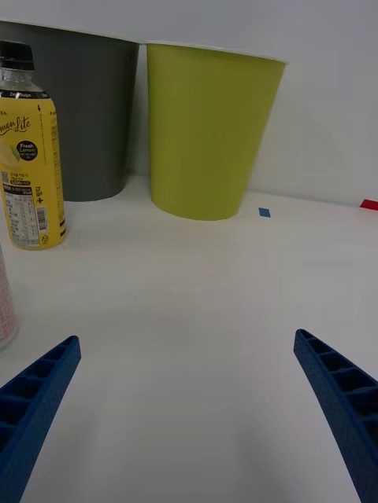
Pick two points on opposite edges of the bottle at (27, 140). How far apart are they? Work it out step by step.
Actual span ~ 20.4 cm
Edges: (19, 42), (36, 249)
Apparent span = sqrt((36 - 19)**2 + (249 - 42)**2) = 208 px
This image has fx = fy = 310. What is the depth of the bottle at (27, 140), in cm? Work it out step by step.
Depth = focal length * actual span / apparent span = 310 * 20.4 / 208 = 30.4 cm
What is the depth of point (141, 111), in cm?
56.2
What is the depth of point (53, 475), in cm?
17.6
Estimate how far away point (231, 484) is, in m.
0.183
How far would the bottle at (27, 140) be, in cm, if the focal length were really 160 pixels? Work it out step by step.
Depth = focal length * actual span / apparent span = 160 * 20.4 / 208 = 15.7 cm
